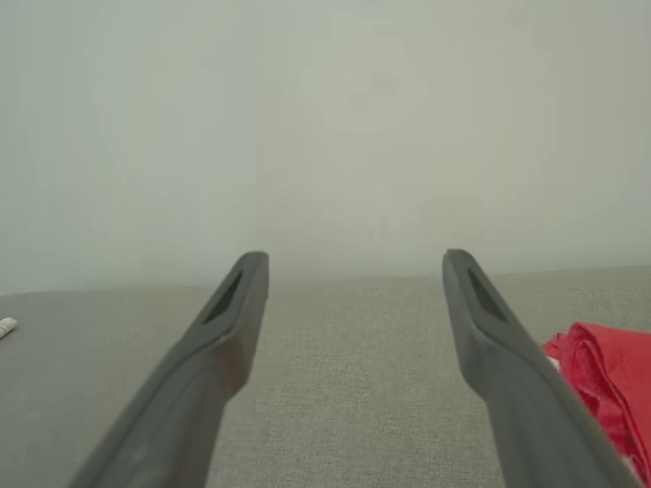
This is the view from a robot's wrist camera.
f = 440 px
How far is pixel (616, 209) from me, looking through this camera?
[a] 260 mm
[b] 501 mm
b
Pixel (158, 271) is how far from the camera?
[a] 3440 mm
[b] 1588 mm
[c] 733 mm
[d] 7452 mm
c
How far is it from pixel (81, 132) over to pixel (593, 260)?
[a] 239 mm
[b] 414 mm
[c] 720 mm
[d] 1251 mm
c
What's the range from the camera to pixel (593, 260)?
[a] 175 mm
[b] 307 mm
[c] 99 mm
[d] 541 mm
d
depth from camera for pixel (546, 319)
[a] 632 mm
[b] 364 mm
b
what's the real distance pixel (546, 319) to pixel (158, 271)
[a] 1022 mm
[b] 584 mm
b
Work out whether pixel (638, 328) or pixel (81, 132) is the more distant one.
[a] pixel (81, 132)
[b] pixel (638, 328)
a
